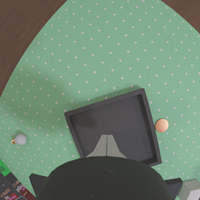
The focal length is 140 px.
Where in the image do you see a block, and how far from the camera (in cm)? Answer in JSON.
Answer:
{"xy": [191, 190], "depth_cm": 17.2}

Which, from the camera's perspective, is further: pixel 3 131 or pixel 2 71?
pixel 2 71

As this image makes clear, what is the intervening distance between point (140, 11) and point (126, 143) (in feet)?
0.723

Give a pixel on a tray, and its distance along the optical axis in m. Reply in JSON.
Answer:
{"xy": [118, 123], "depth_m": 0.204}

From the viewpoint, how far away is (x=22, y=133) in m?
0.229

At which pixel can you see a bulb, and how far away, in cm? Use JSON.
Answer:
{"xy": [19, 139], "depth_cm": 20.8}

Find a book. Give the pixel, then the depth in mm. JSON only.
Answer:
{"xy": [5, 183], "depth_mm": 223}

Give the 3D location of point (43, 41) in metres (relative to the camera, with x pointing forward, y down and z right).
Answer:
(0.209, -0.103, -0.101)

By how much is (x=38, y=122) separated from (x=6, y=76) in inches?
45.62

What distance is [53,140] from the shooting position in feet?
0.728

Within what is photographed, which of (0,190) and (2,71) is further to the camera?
(2,71)

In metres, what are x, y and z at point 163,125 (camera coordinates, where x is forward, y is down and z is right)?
(0.198, 0.041, 0.102)

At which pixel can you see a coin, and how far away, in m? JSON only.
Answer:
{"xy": [161, 125], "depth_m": 0.198}

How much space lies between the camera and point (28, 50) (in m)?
0.213

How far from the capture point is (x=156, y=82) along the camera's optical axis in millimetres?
195

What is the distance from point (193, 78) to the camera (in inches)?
7.37

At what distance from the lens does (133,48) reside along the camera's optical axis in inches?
7.66

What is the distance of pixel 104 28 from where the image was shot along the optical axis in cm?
19.6

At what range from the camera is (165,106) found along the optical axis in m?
0.197

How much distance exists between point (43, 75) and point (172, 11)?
25.4 centimetres

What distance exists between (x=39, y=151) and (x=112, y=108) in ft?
0.527
